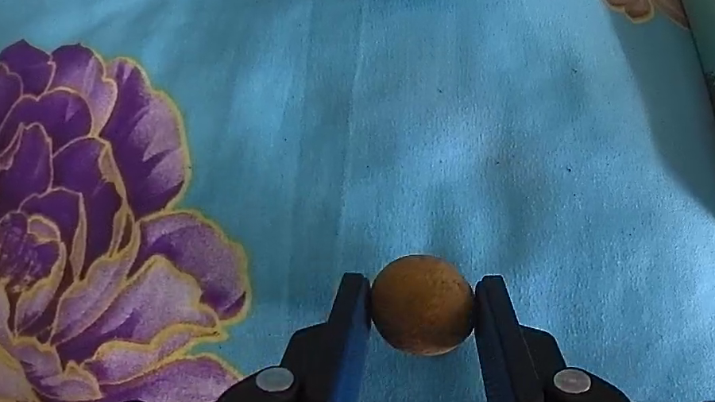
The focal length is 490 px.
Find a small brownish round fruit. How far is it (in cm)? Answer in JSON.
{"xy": [423, 300], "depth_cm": 10.7}
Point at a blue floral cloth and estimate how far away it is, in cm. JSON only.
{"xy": [106, 114], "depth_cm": 14.3}
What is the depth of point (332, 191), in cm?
14.6
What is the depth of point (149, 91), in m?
0.15
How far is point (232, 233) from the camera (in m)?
0.14
